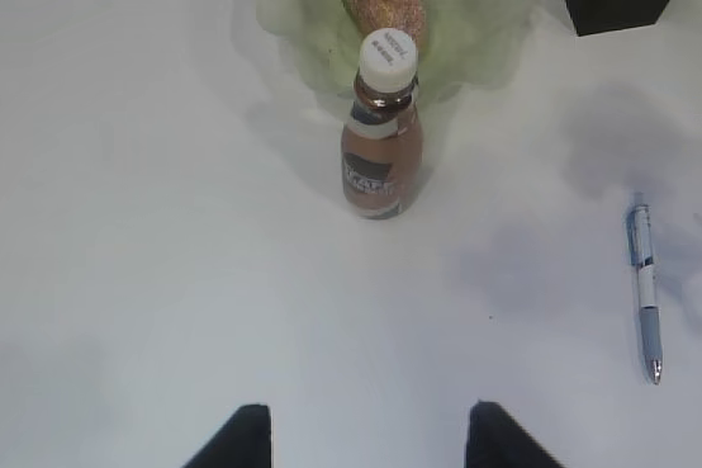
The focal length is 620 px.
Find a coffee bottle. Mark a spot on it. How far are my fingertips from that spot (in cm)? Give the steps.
Where the fingertips would meet: at (369, 448), depth ≈ 12.0 cm
Coffee bottle: at (380, 140), depth ≈ 39.2 cm
Ahead = object depth - fingertip depth = 39.2 - 12.0 = 27.2 cm
Right of the fingertips ≈ 1.2 cm
Down from the fingertips ≈ -12.2 cm
Distance = √(ahead² + right² + down²) = √(27.2² + 1.2² + (-12.2)²) = 29.8 cm
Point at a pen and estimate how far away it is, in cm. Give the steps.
Position in the image: (640, 216)
Edges: (637, 193), (655, 383)
Size in pixels = √((655 - 637)² + (383 - 193)²) = 191 px
Actual size ≈ 15.1 cm
Distance = focal length · actual size / size in pixels = 620 · 15.1 / 191 = 49.0 cm
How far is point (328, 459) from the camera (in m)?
0.431
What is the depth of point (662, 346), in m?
0.457
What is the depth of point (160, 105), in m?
0.523
